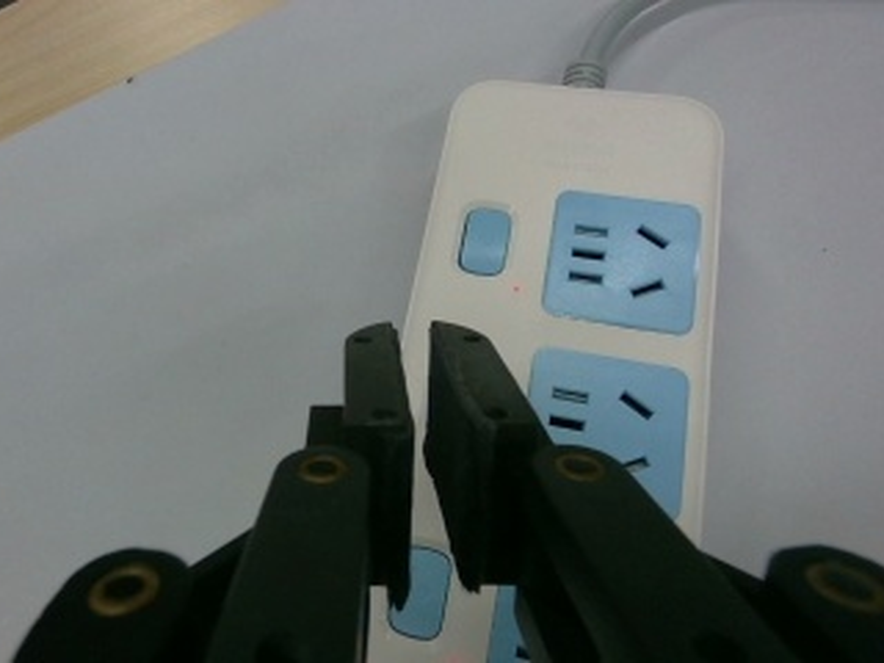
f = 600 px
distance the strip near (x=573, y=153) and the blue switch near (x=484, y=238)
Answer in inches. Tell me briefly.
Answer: About 1.3 inches apart.
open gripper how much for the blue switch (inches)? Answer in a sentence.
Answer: That'd be about 0.4 inches.
